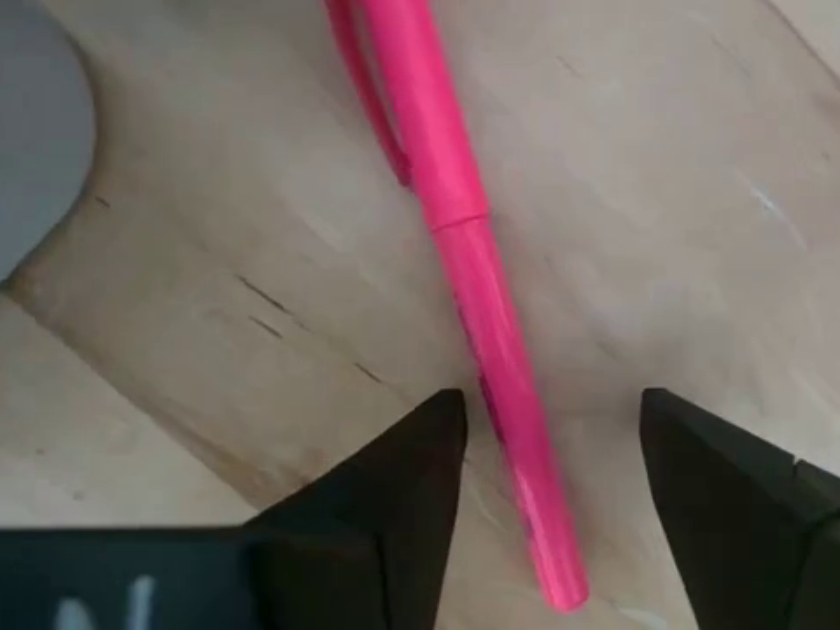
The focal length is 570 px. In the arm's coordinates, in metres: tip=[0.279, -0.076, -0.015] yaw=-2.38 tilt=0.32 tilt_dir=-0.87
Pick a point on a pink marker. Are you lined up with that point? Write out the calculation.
Pink marker: at (454, 226)
Going straight down, the gripper lands at: (556, 419)
Gap right in the image: about -0.019 m
Gap up in the image: about 0.035 m
Image right, in the arm's axes = (cos(yaw), sin(yaw)) = (cos(-2.38), sin(-2.38)) = (-0.724, -0.690)
Image up, in the arm's axes = (-sin(yaw), cos(yaw)) = (0.690, -0.724)
Move = gap right * image right + gap up * image up = -0.019 * (-0.724, -0.690) + 0.035 * (0.690, -0.724) = (0.038, -0.012) m
New position = tip + move = (0.279, -0.076) + (0.038, -0.012) = (0.317, -0.088) m
Distance to move = sqrt(0.038^2 + (-0.012)^2) = 0.040 m
Lined up (within 0.02 m)? 0.040 >= 0.02, so no
